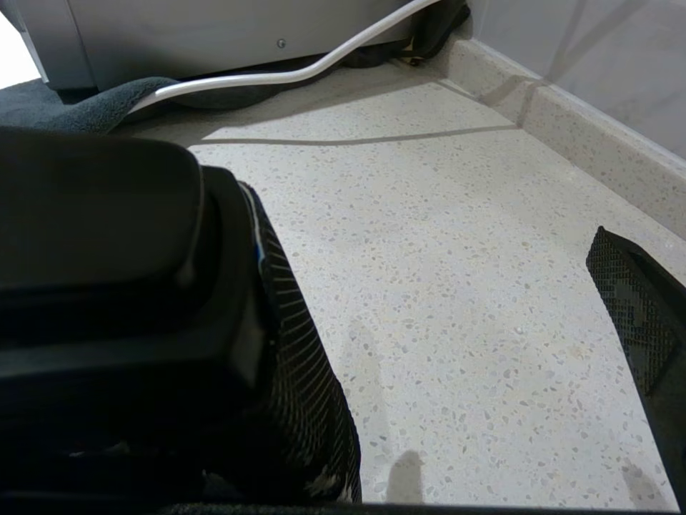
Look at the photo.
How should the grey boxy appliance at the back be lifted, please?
With both hands, keeping it level
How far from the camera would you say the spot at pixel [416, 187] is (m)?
0.358 meters
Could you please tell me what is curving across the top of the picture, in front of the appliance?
A white cable
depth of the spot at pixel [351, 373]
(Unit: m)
0.247 meters
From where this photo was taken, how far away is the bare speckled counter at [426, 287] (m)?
0.291 meters
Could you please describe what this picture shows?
A pale speckled countertop with a grey appliance, a dark cloth and a white cable at the back, and dark objects at the left and right edges.
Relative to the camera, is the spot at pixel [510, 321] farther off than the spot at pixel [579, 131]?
no
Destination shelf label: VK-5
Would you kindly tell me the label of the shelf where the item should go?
The item should go to the shelf labelled VK-5.
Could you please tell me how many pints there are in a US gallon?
There are 8 pints in a US gallon.
